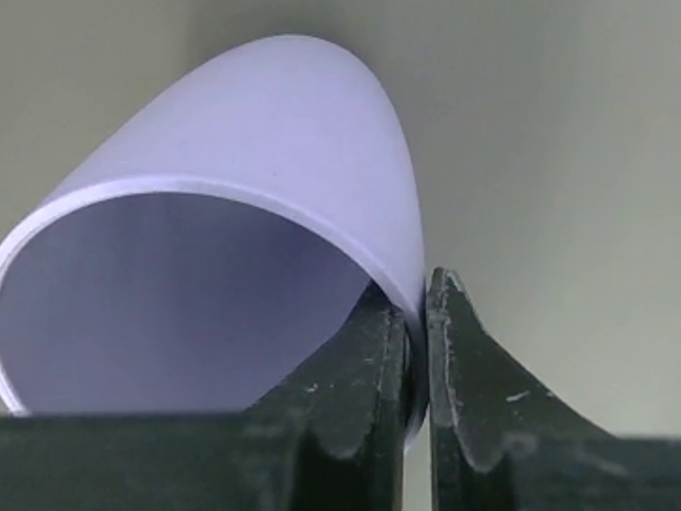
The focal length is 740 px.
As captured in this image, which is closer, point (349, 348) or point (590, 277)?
point (349, 348)

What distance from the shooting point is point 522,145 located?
221 millimetres

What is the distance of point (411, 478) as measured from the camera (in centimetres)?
25.7

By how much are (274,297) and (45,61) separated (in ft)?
0.370

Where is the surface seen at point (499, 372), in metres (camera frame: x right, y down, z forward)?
(0.020, 0.015, 0.092)

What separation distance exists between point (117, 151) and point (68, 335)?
0.044 metres

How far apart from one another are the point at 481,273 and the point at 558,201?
0.110 feet

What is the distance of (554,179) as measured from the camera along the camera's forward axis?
222mm

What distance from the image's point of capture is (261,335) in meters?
0.182

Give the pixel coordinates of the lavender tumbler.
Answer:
(272, 175)

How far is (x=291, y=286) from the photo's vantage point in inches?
7.55

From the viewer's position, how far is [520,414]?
78 mm

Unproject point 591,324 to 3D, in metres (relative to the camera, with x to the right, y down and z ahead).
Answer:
(0.082, 0.022, 0.234)

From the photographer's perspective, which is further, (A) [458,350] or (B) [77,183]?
(B) [77,183]

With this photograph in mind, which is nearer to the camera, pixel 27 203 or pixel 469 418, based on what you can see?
pixel 469 418

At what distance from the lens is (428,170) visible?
0.227 meters

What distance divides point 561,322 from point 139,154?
6.22 inches

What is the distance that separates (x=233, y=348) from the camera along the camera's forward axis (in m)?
0.178
